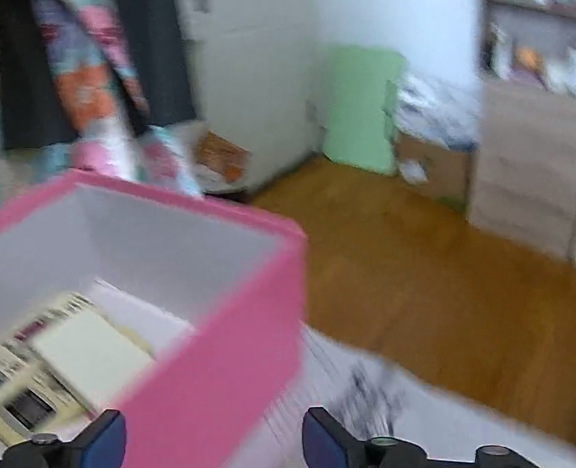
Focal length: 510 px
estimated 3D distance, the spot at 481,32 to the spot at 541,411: 128.9 centimeters
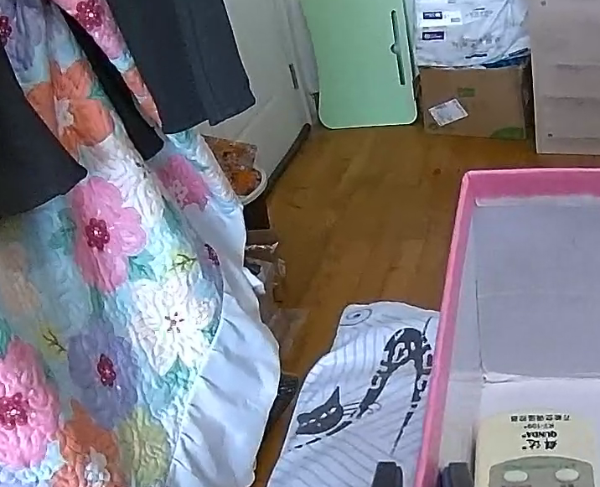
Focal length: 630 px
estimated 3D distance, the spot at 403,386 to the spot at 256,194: 135.6 centimeters
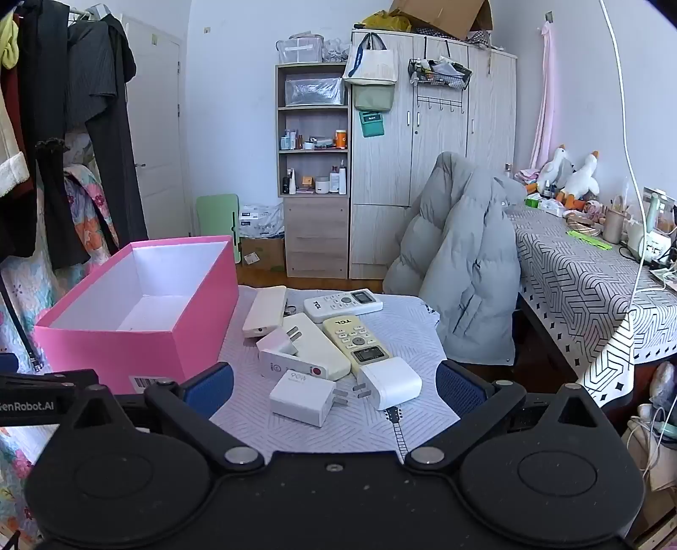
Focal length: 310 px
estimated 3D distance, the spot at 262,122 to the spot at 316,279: 125.8 centimeters
